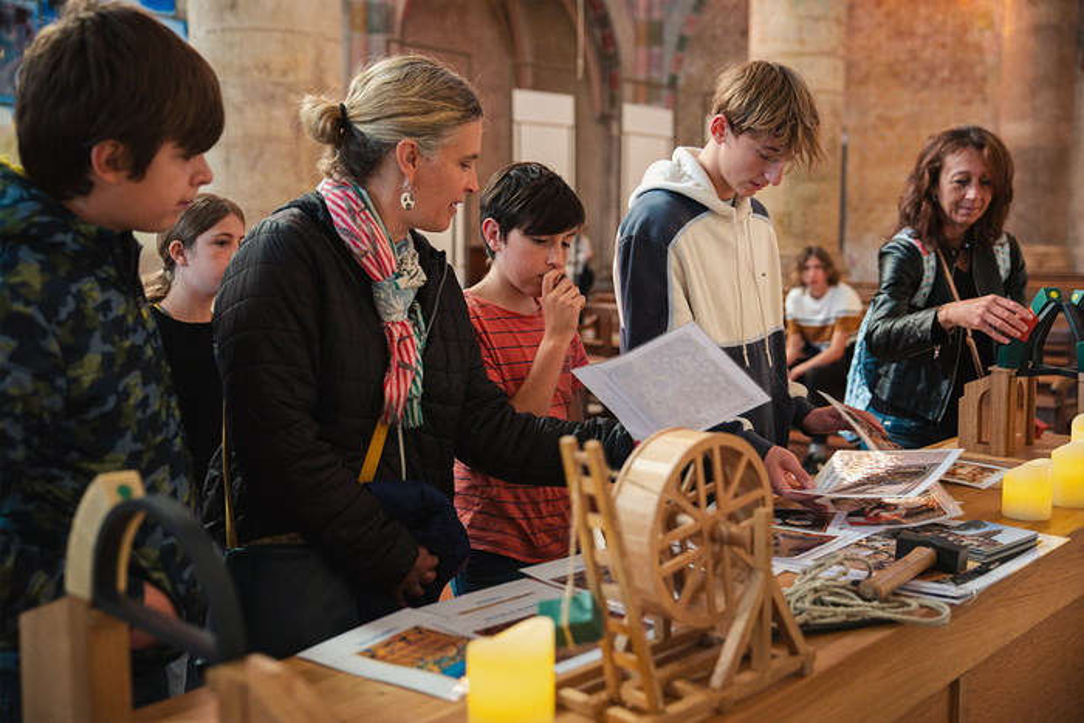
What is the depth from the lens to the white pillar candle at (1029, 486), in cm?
208.6
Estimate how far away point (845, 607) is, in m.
1.509
